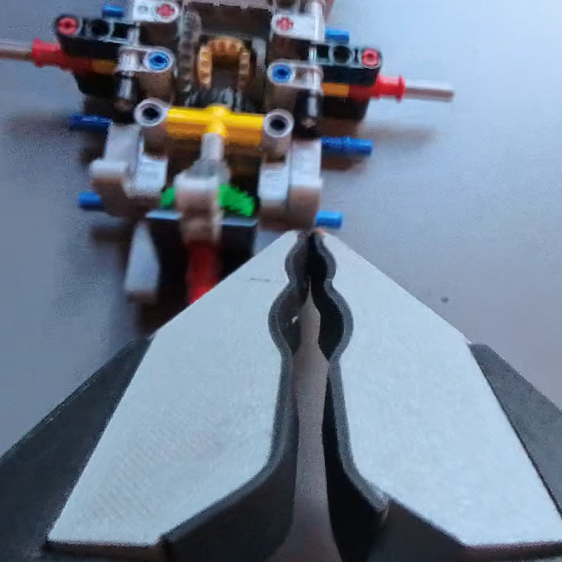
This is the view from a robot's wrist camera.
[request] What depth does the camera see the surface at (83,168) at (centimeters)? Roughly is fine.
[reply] The surface at (83,168) sits about 17 cm away.
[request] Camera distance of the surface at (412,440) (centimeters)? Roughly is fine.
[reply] Its depth is about 8 cm.
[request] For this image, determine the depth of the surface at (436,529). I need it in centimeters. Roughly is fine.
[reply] 6 cm, roughly.
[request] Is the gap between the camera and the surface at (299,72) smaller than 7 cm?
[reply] No
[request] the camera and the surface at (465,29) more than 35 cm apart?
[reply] No
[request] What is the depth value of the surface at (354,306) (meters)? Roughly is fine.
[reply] The surface at (354,306) sits about 0.10 m away.
